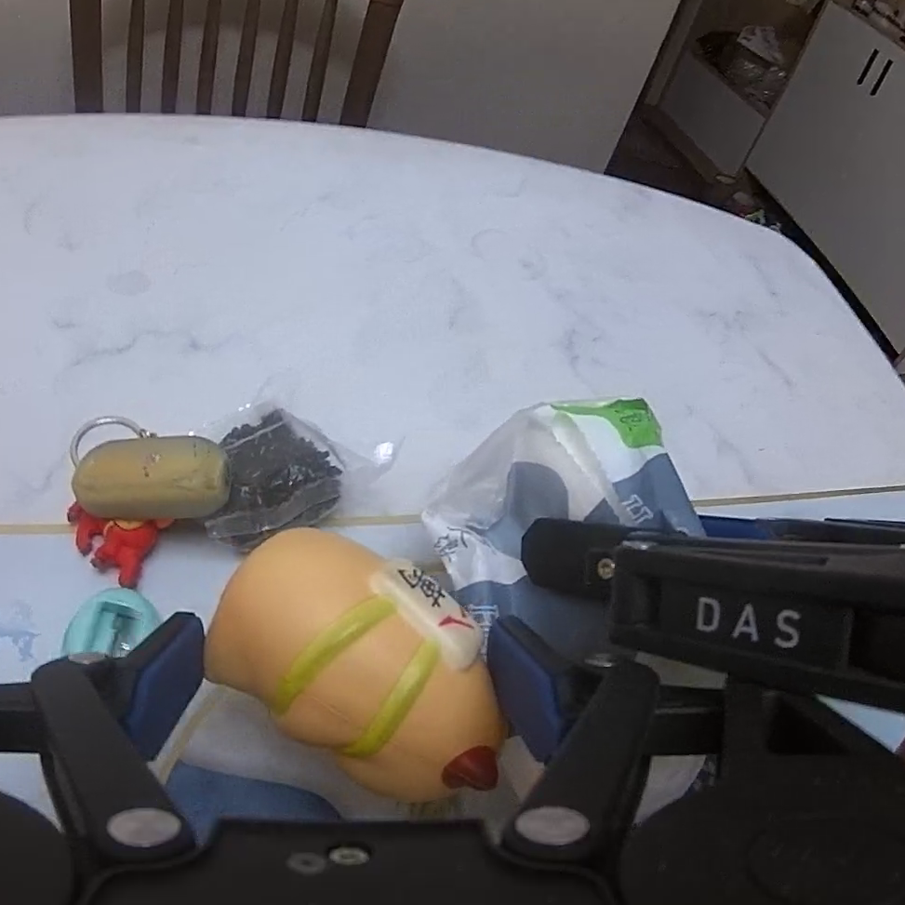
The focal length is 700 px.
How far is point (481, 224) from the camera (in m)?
0.376
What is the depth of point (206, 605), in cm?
21.7
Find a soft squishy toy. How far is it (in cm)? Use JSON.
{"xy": [357, 660], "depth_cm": 12.9}
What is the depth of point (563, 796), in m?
0.065
